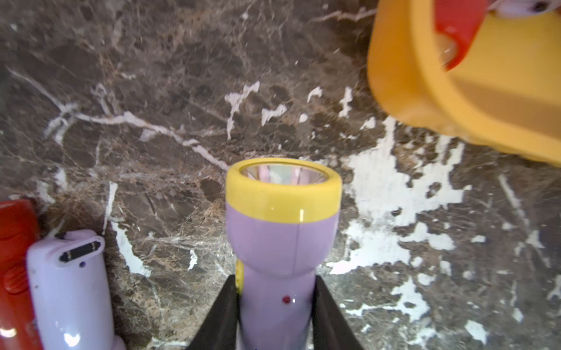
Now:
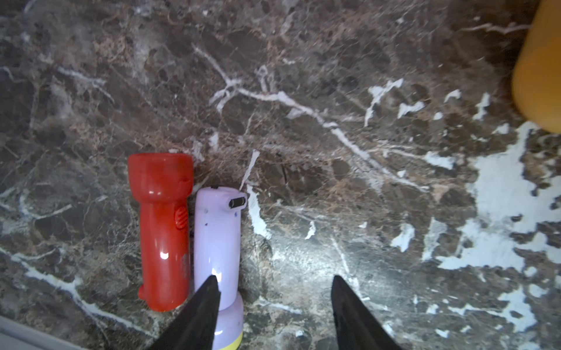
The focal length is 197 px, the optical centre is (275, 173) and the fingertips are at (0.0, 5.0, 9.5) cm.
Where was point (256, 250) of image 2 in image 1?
[137, 290]
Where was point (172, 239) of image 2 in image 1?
[7, 307]
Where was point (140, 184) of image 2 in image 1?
out of view
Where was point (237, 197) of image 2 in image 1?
[80, 245]
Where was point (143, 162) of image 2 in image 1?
out of view
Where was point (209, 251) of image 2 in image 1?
[54, 314]
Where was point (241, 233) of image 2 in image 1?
[115, 276]
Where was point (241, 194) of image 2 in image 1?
[90, 239]
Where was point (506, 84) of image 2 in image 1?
[366, 75]
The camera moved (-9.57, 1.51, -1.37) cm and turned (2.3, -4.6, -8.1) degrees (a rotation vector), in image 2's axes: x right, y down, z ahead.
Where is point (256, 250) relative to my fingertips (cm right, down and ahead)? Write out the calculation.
Same point in image 1: (137, 290)
Lens distortion: small
Without the rotation = (137, 290) rotated by (-2.3, 4.6, 8.1) degrees = (142, 275)
Disparity in x = 142 − 256 = -114 px
Pixels from centre = 142 − 275 = -133 px
Depth = (focal length × move right − pixels from centre × move ahead) / disparity = (197 × (-9.57) − (-133) × (-1.37)) / (-114) = (-1885.29 − 182.21) / (-114) = -2067.5 / (-114) = 18.1 cm
Right of the camera ≈ -1.8 cm
Down from the camera ≈ 6.7 cm
Offset = (right, down, depth) − fingertips = (-1.8, 6.7, 18.1) − (0.0, 5.0, 9.5) = (-1.8, 1.7, 8.6) cm
Between the fingers? no
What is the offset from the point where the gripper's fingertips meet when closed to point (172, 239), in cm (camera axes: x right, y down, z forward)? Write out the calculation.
Same point in image 1: (7, 307)
Lens distortion: small
Without the rotation = (7, 307) rotated by (-2.3, 4.6, 8.1) degrees = (28, 269)
Disparity in x = 28 − 172 = -144 px
Pixels from centre = 28 − 275 = -247 px
Depth = (focal length × move right − pixels from centre × move ahead) / disparity = (197 × (-9.57) − (-247) × (-1.37)) / (-144) = (-1885.29 − 338.39) / (-144) = -2223.68 / (-144) = 15.4 cm
Right of the camera ≈ -8.0 cm
Down from the camera ≈ 4.9 cm
Offset = (right, down, depth) − fingertips = (-8.0, 4.9, 15.4) − (0.0, 5.0, 9.5) = (-8.0, -0.1, 5.9) cm
Between the fingers? no
